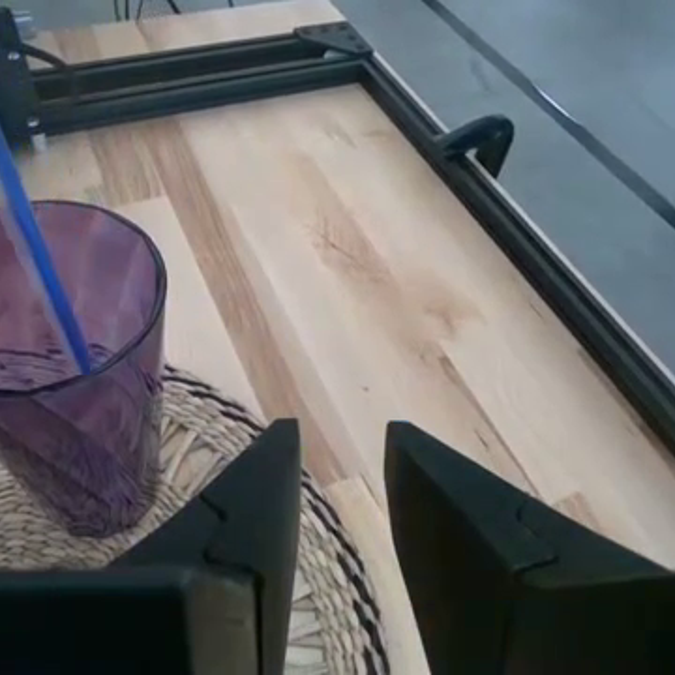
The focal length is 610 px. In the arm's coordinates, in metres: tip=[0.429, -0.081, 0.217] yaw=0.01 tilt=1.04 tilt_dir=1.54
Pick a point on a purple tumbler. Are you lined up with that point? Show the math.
Purple tumbler: pixel (42, 355)
Spot straight below the gripper: below the picture
Error right in the picture ≈ -0.111 m
Error up in the picture ≈ 0.110 m
Picture right, in the arm's axes = (cos(yaw), sin(yaw)) = (cos(0.01), sin(0.01)) = (1.000, 0.010)
Picture up, in the arm's axes = (-sin(yaw), cos(yaw)) = (-0.010, 1.000)
Move = error right × picture right + error up × picture up = -0.111 × (1.000, 0.010) + 0.110 × (-0.010, 1.000) = (-0.112, 0.109) m
Goal = tip + move = (0.429, -0.081) + (-0.112, 0.109) = (0.317, 0.028) m
Distance to move = √((-0.112)² + 0.109²) = 0.156 m
Lined up (within 0.02 m)? 0.156 ≥ 0.02, so no
